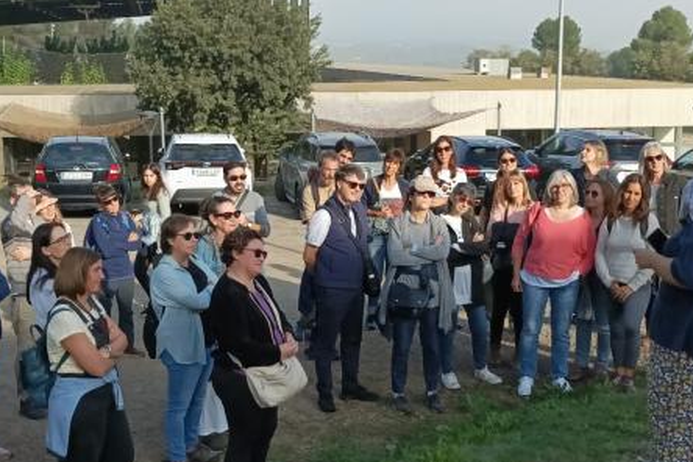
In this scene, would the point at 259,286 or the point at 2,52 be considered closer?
the point at 259,286

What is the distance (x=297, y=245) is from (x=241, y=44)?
9.31m

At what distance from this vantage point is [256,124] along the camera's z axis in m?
22.5

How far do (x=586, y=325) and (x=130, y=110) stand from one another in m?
22.1

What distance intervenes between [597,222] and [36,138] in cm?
1909

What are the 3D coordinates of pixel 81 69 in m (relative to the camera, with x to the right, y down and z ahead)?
(-12.24, -7.47, 42.04)

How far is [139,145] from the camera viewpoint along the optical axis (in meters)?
28.4

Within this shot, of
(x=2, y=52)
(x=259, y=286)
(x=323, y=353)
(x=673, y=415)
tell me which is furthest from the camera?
(x=2, y=52)

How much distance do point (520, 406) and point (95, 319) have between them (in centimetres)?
362

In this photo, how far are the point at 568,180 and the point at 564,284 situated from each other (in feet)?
2.60

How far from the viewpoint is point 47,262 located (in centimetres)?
542

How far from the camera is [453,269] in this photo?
7316 mm

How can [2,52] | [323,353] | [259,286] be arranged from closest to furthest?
[259,286], [323,353], [2,52]

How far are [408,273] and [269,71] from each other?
53.5 feet

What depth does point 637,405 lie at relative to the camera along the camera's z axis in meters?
6.47

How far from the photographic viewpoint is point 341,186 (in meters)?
6.71

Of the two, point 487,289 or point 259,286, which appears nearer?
point 259,286

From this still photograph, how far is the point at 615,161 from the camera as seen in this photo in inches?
629

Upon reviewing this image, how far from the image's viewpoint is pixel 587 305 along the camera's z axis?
288 inches

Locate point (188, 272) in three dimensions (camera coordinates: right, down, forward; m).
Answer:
(-0.98, 0.26, 5.57)

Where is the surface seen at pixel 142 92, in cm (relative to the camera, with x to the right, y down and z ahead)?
(-510, -346, 2276)

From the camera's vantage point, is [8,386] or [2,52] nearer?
[8,386]

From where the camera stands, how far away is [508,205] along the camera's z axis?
753 cm
